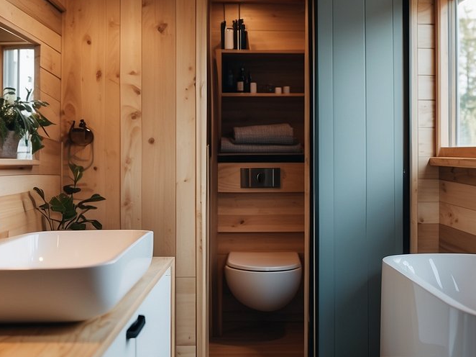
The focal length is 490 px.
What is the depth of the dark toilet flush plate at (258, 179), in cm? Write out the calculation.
Endpoints: (240, 178), (280, 178)
True size ~ 27.6 cm
Apparent size = 280 - 240 = 40 px
Distance = focal length * true size / apparent size = 490 * 27.6 / 40 = 338.1 cm
